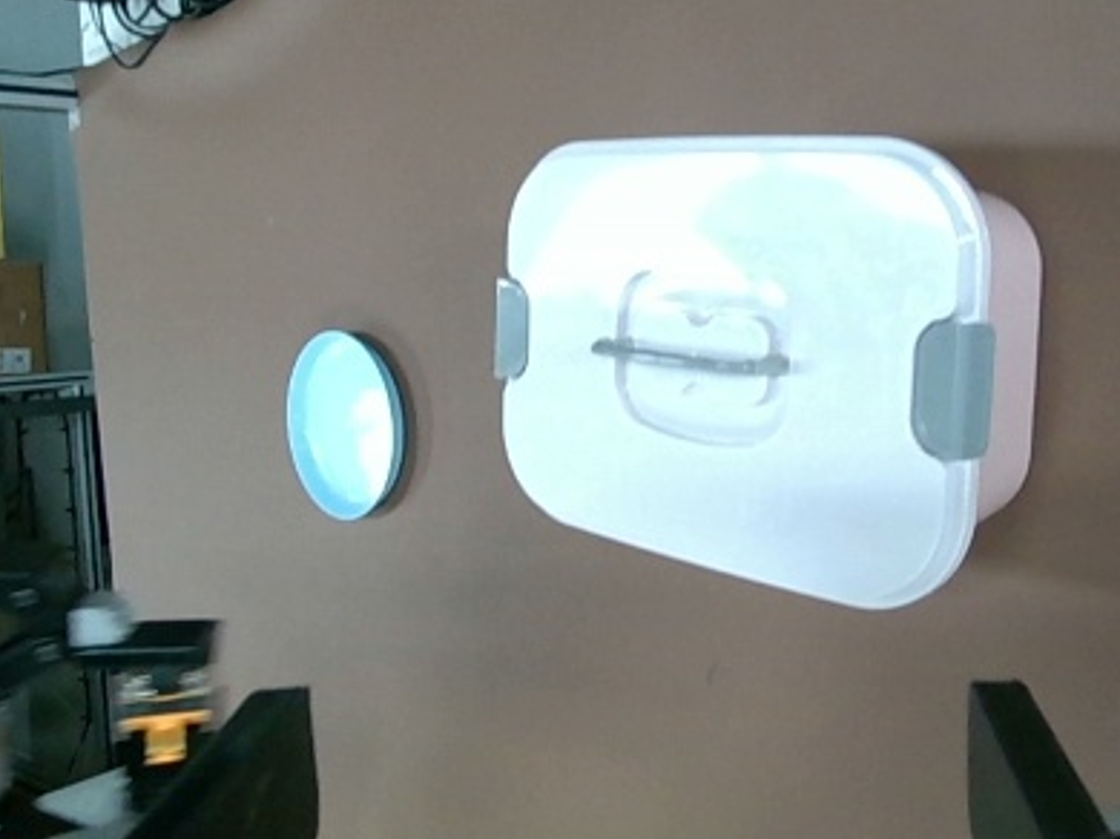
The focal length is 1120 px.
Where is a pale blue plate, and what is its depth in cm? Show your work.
Location: (348, 423)
Edges: (347, 334), (347, 518)
Size in pixels = 518 - 334 = 184 px
Actual size ≈ 18.5 cm
Depth = focal length × actual size / size in pixels = 1120 × 18.5 / 184 = 112.6 cm
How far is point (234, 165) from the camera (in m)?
1.240
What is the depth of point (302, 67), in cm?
114.3
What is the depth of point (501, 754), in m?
0.987
